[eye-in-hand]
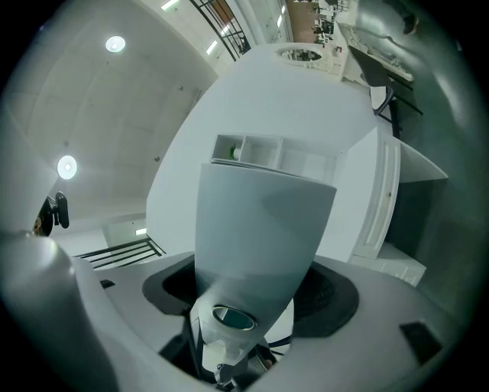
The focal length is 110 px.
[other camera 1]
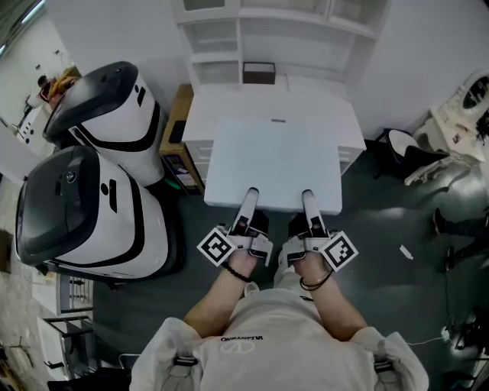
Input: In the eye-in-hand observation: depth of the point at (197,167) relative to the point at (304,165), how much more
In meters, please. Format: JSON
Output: {"value_m": 0.47}
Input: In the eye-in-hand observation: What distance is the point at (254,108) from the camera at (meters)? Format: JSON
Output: {"value_m": 1.12}
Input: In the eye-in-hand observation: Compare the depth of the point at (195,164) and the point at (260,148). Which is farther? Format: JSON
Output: {"value": "point at (195,164)"}
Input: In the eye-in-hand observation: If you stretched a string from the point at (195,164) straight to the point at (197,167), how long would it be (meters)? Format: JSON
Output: {"value_m": 0.07}
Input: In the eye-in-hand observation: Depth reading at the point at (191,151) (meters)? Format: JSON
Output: {"value_m": 1.49}
